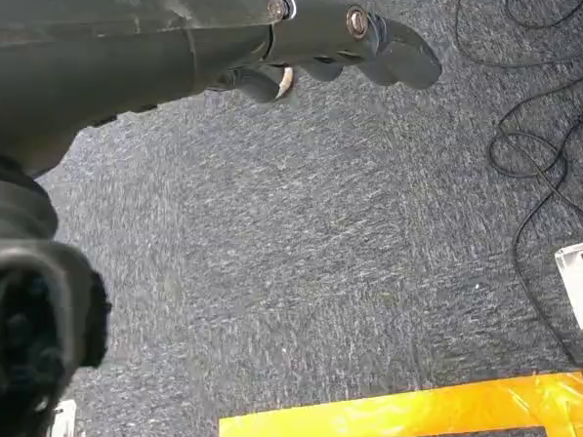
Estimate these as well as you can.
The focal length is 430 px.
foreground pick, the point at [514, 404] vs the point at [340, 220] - The point at [514, 404]
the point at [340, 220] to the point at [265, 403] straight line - 0.341 meters
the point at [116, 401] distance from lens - 0.962 meters
